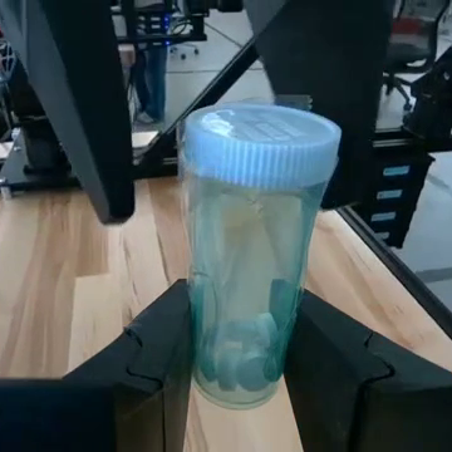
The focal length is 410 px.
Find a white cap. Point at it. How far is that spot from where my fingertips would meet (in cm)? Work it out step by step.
Where the fingertips would meet: pixel (242, 300), depth ≈ 11.0 cm
White cap: pixel (259, 146), depth ≈ 6.6 cm
Forward = object depth − fingertip depth = 6.6 − 11.0 = -4.4 cm
Right of the fingertips ≈ -0.1 cm
Down from the fingertips ≈ -3.3 cm
Distance = √(forward² + right² + down²) = √((-4.4)² + (-0.1)² + (-3.3)²) = 5.5 cm
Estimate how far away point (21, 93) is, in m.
0.48
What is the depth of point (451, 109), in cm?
62.0
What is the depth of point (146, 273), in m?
0.41
